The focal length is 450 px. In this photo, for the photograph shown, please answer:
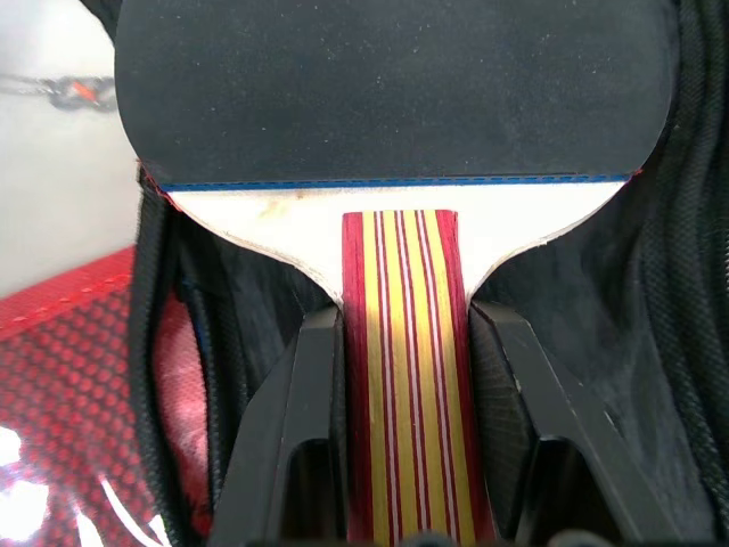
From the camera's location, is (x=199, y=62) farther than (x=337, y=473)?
Yes

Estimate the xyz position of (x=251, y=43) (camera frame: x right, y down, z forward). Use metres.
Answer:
(-0.026, -0.056, 0.110)

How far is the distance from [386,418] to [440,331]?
0.061 feet

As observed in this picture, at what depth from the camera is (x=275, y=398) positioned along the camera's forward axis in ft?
0.22

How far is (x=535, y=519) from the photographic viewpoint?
0.211 feet

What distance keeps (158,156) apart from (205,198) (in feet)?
0.05

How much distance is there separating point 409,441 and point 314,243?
46 mm

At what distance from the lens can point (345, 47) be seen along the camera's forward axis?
4.31 inches

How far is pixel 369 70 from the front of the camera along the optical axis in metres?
0.11

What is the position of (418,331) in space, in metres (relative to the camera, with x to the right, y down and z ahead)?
(0.011, 0.011, 0.082)

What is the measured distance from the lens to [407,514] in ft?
0.24

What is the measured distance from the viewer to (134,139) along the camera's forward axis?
0.10 m

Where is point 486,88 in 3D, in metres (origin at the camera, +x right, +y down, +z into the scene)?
(0.031, -0.045, 0.108)

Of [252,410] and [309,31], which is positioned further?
[309,31]

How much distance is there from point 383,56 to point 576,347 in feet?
0.29

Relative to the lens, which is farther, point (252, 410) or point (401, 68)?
point (401, 68)

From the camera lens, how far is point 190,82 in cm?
10.8

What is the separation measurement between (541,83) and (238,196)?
7.8 centimetres

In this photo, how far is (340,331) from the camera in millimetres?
83

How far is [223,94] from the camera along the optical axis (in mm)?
108
